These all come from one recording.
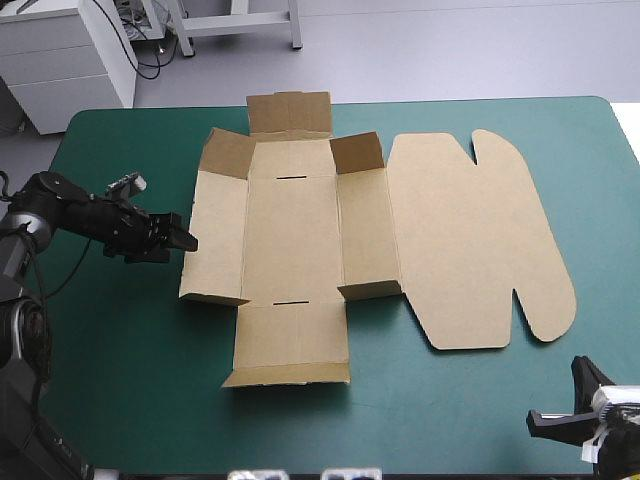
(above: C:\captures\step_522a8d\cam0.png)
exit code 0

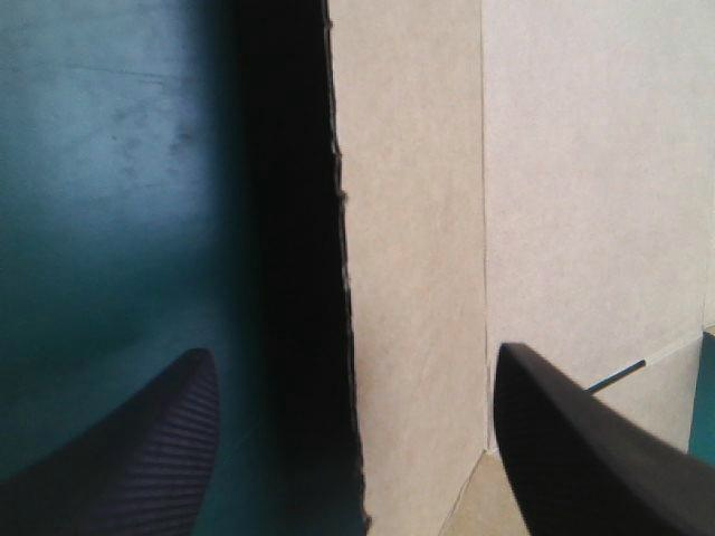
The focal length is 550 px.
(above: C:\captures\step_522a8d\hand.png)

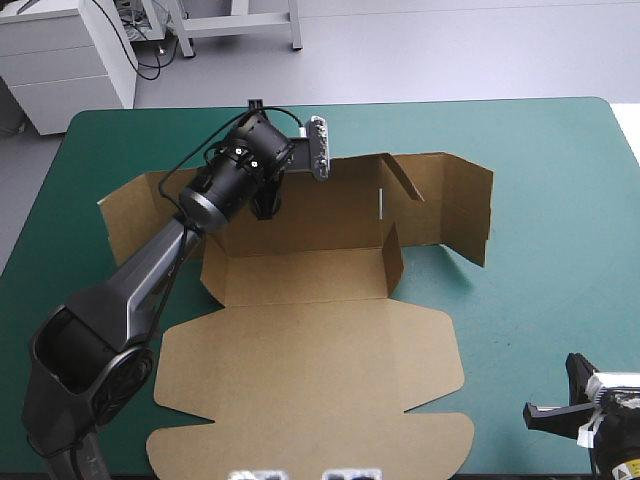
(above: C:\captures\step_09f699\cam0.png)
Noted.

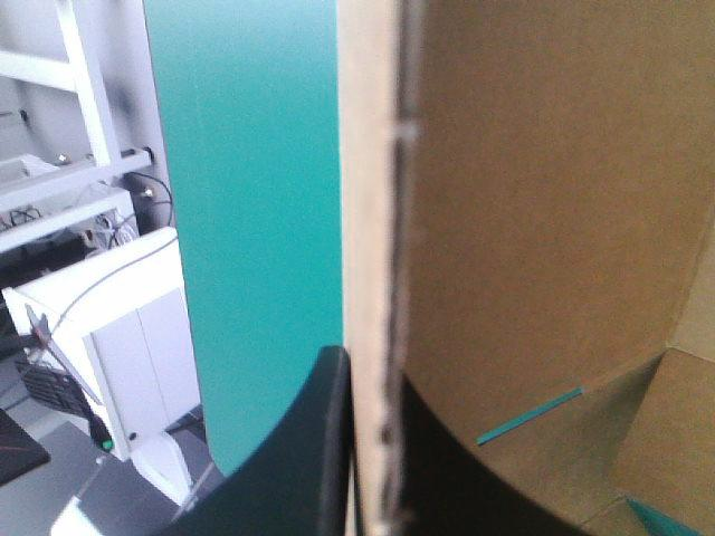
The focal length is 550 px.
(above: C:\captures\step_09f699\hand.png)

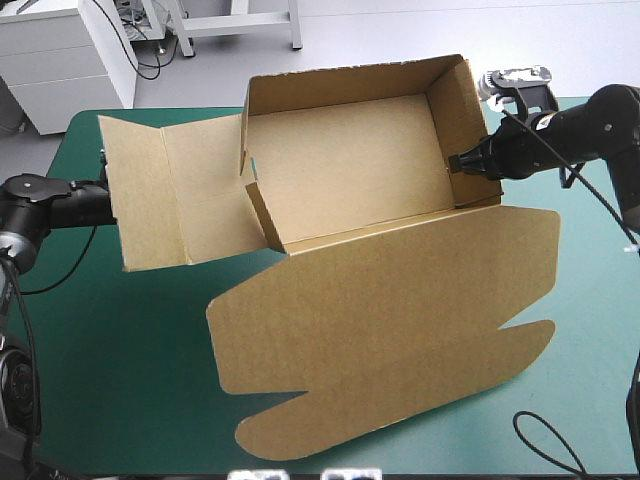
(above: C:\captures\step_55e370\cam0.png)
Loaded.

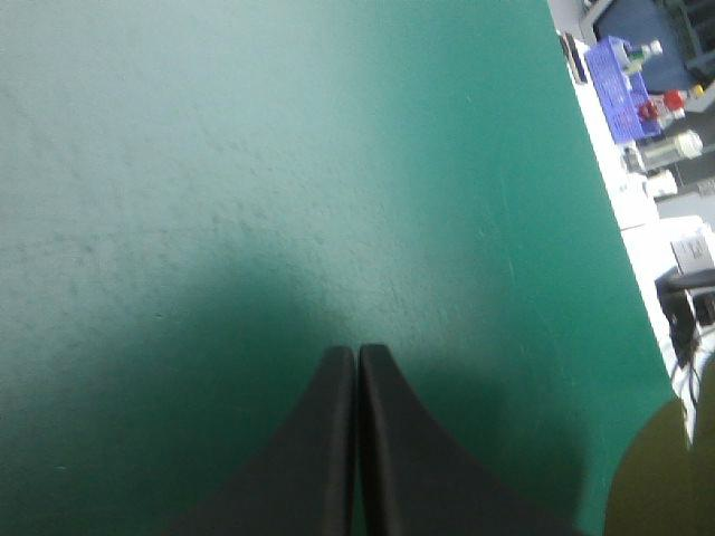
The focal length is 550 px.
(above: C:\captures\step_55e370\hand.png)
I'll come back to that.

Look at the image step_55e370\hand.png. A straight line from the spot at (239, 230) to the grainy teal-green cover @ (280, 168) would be 6.1 cm long.
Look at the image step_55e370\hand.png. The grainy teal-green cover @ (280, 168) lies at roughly 37.3 cm from the camera.
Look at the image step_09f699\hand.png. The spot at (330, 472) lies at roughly 7.2 cm from the camera.
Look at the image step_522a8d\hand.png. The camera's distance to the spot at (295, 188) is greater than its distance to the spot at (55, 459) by 9.0 cm.
